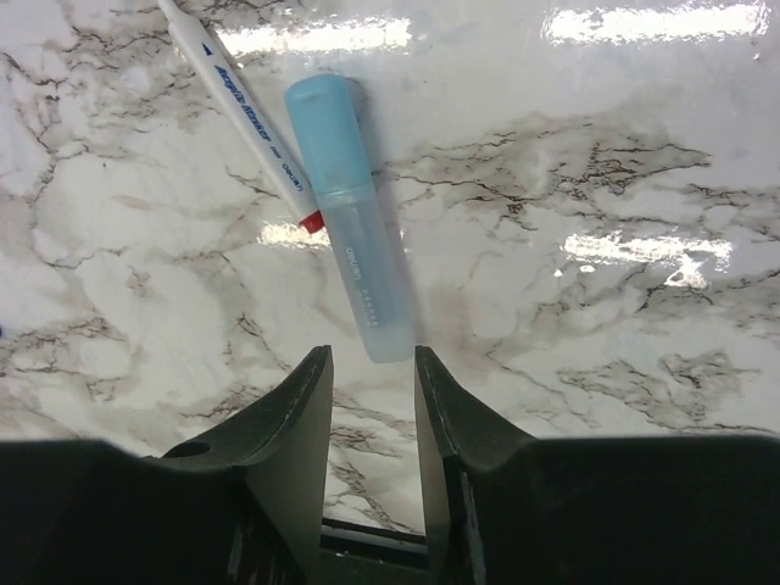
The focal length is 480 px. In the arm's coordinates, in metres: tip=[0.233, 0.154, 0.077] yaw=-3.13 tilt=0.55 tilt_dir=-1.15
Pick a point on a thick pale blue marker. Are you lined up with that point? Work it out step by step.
Thick pale blue marker: at (321, 109)
Spot straight below the gripper: (414, 287)
Error right in the picture ≈ -0.029 m
Error up in the picture ≈ 0.072 m
Picture right, in the arm's axes = (cos(yaw), sin(yaw)) = (cos(-3.13), sin(-3.13)) = (-1.000, -0.012)
Picture up, in the arm's axes = (-sin(yaw), cos(yaw)) = (0.012, -1.000)
Move = error right * picture right + error up * picture up = -0.029 * (-1.000, -0.012) + 0.072 * (0.012, -1.000) = (0.030, -0.072) m
Goal = tip + move = (0.233, 0.154) + (0.030, -0.072) = (0.263, 0.082) m
Length of the move = sqrt(0.030^2 + (-0.072)^2) = 0.078 m
Lined up (within 0.02 m)? 0.078 >= 0.02, so no
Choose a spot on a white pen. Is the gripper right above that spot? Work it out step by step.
White pen: at (201, 51)
Spot straight below the gripper: (414, 287)
Error right in the picture ≈ -0.081 m
Error up in the picture ≈ 0.094 m
Picture right, in the arm's axes = (cos(yaw), sin(yaw)) = (cos(-3.13), sin(-3.13)) = (-1.000, -0.012)
Picture up, in the arm's axes = (-sin(yaw), cos(yaw)) = (0.012, -1.000)
Move = error right * picture right + error up * picture up = -0.081 * (-1.000, -0.012) + 0.094 * (0.012, -1.000) = (0.082, -0.093) m
Goal = tip + move = (0.233, 0.154) + (0.082, -0.093) = (0.315, 0.061) m
Length of the move = sqrt(0.082^2 + (-0.093)^2) = 0.124 m
Lined up (within 0.02 m)? 0.124 >= 0.02, so no
